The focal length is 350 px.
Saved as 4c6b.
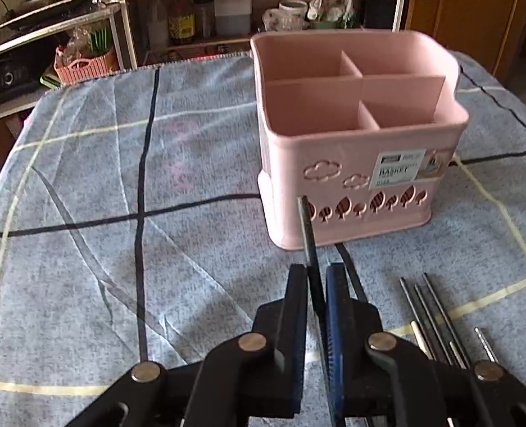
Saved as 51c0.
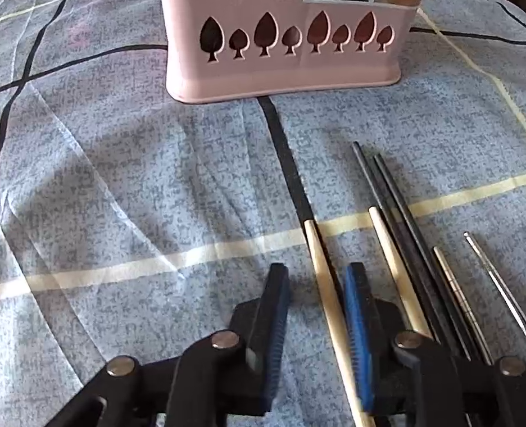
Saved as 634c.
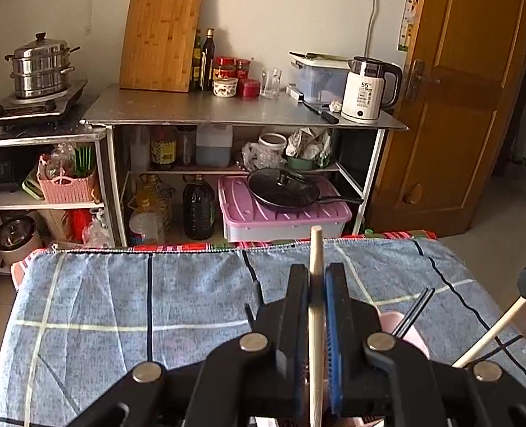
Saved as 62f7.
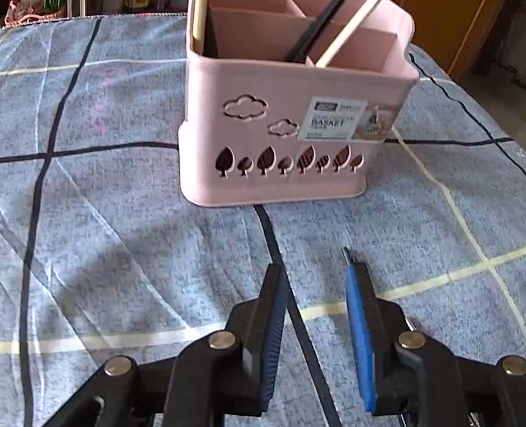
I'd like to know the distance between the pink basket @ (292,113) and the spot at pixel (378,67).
about 87 mm
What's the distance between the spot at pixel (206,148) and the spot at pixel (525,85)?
about 4165 mm
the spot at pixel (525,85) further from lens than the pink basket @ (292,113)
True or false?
true
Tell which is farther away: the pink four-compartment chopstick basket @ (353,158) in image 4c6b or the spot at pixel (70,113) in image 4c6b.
the spot at pixel (70,113) in image 4c6b
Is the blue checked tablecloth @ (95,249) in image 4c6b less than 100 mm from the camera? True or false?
false
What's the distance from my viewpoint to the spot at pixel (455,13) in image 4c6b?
about 1180 mm
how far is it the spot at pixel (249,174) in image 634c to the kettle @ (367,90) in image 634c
about 599 mm
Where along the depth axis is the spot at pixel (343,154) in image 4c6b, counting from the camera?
about 211 mm
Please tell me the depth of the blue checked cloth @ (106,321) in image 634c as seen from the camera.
about 426 mm
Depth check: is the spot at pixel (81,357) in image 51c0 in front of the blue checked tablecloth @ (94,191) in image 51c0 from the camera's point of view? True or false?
true
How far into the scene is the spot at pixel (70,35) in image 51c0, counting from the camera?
about 214 mm
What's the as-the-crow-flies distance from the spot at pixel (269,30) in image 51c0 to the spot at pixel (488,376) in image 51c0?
about 168 mm
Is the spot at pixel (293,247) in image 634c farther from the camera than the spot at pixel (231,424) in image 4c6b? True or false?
true
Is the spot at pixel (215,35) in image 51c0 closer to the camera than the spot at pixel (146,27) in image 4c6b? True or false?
true
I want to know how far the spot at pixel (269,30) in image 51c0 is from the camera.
about 155 mm
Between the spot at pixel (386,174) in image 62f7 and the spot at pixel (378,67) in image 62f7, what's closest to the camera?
the spot at pixel (378,67) in image 62f7
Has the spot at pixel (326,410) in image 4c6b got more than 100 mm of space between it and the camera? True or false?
true
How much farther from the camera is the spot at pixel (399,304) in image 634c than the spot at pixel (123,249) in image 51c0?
370 mm
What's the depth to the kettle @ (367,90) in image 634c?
about 1146 mm
